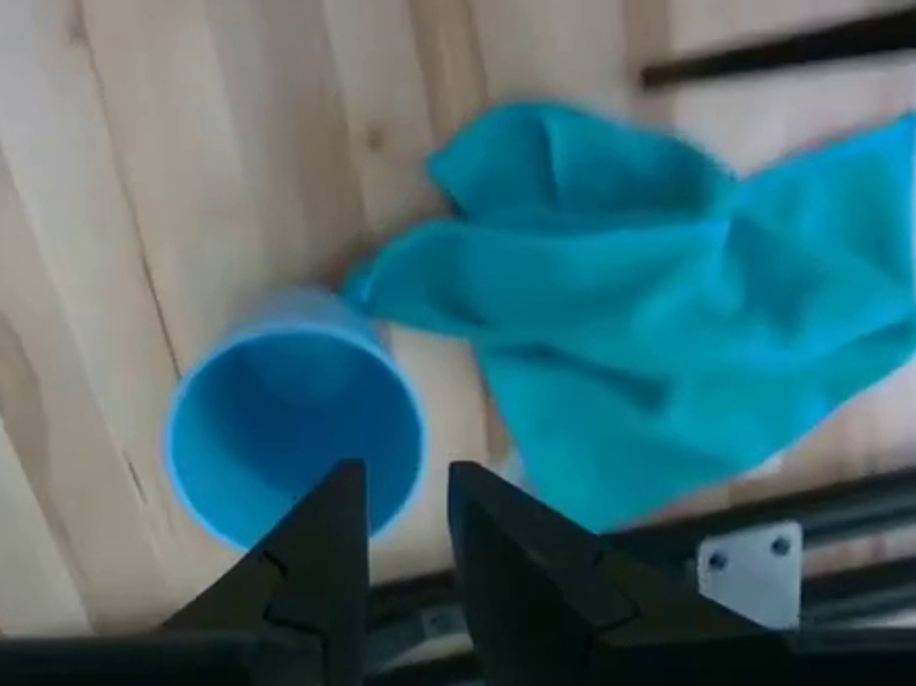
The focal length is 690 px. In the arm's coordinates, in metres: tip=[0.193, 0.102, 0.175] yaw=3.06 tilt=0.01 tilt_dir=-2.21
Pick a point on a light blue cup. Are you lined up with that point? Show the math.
Light blue cup: at (295, 403)
Going straight down, the gripper lands at: (384, 268)
Gap right in the image ≈ -0.039 m
Gap up in the image ≈ -0.062 m
Image right, in the arm's axes = (cos(yaw), sin(yaw)) = (cos(3.06), sin(3.06)) = (-0.997, 0.082)
Image up, in the arm's axes = (-sin(yaw), cos(yaw)) = (-0.082, -0.997)
Move = gap right × image right + gap up × image up = -0.039 × (-0.997, 0.082) + (-0.062) × (-0.082, -0.997) = (0.044, 0.059) m
New position = tip + move = (0.193, 0.102) + (0.044, 0.059) = (0.237, 0.161) m
Distance to move = √(0.044² + 0.059²) = 0.074 m
Lined up (within 0.02 m)? 0.074 ≥ 0.02, so no
